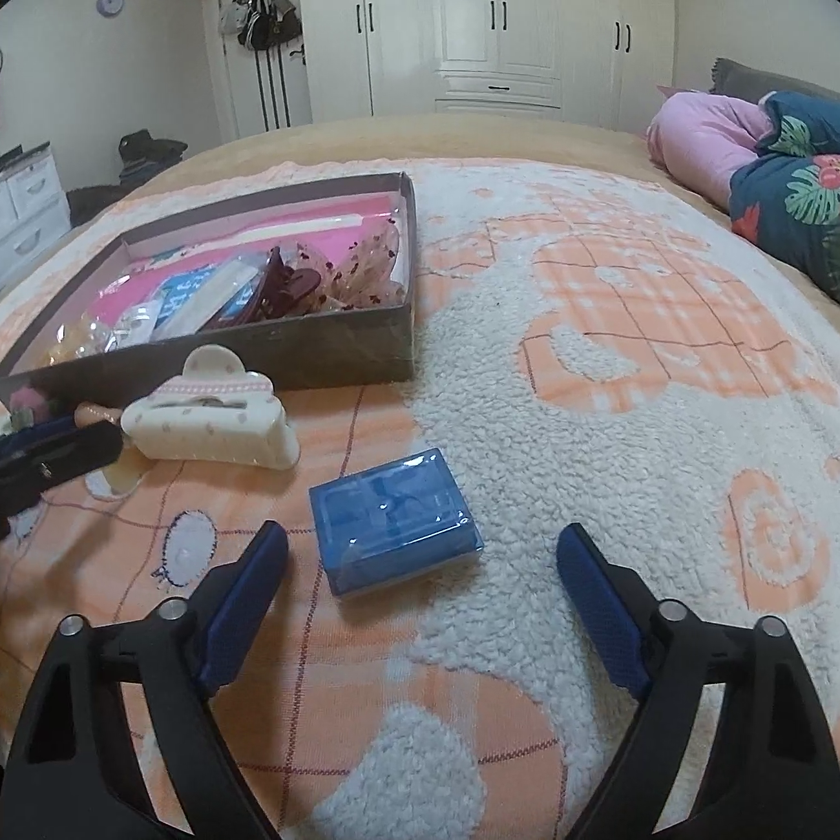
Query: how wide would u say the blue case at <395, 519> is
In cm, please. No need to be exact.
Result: 4cm
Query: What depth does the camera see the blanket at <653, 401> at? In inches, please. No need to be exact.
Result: 6in
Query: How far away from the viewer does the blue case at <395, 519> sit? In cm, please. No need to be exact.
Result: 10cm
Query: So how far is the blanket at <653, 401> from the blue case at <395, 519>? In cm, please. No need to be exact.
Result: 13cm
